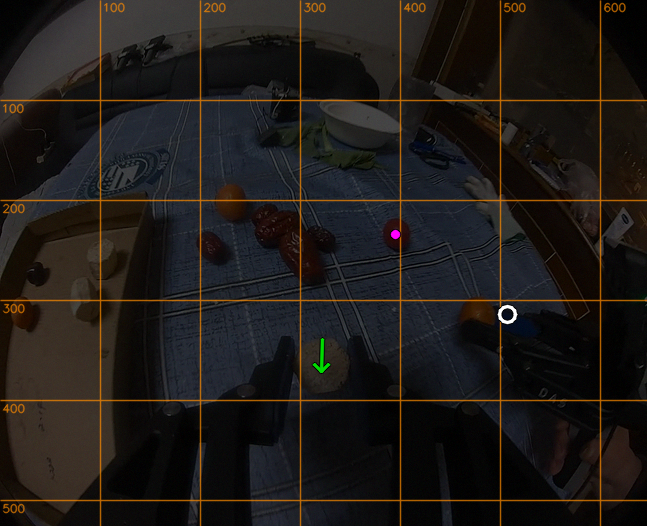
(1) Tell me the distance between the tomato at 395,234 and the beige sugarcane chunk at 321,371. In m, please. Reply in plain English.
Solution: distance from the tomato at 395,234 to the beige sugarcane chunk at 321,371 is roughly 0.174 m
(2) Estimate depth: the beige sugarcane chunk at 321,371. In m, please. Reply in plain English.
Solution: The beige sugarcane chunk at 321,371 has a depth from the camera of 0.101 m.
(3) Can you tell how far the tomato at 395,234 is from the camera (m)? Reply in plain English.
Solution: From the lens, the tomato at 395,234 is about 0.234 m away.
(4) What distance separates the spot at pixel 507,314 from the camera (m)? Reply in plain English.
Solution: From where the picture was taken, the spot at pixel 507,314 is about 0.163 m away.
